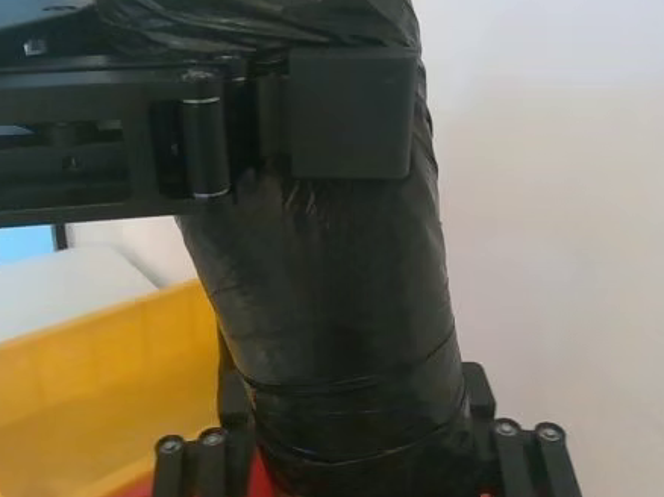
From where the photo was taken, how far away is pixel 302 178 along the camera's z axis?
3.94 inches

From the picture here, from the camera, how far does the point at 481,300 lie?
337 mm

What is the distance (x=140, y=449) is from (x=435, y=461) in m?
0.364

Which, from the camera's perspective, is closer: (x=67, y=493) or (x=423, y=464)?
(x=423, y=464)

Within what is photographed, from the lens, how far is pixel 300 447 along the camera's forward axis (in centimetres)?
12.9

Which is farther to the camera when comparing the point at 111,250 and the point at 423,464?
the point at 111,250

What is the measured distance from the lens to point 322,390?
0.400 ft

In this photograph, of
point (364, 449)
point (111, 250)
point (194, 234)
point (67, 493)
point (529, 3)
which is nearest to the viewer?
point (194, 234)

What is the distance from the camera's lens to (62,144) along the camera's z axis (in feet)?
0.263

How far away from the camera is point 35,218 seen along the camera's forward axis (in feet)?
0.261

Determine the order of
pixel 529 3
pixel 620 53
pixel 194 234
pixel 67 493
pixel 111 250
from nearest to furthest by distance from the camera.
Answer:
pixel 194 234, pixel 620 53, pixel 529 3, pixel 67 493, pixel 111 250

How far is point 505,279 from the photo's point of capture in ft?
1.058

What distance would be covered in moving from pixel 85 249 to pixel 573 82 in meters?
0.619

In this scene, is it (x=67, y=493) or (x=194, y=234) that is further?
(x=67, y=493)

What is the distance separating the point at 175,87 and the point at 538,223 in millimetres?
251

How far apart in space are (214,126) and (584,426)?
11.08 inches

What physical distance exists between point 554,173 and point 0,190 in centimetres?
26.1

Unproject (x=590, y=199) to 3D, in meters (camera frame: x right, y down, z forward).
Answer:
(0.120, -0.023, 0.278)

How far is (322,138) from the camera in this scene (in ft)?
0.316

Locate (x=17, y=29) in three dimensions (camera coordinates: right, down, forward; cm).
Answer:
(-4.3, -3.0, 8.3)

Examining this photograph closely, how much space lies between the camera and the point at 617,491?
295 mm

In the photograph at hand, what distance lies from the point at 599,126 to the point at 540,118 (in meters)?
0.030

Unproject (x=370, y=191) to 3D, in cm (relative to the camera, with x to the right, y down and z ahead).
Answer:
(0.7, -1.0, 10.5)
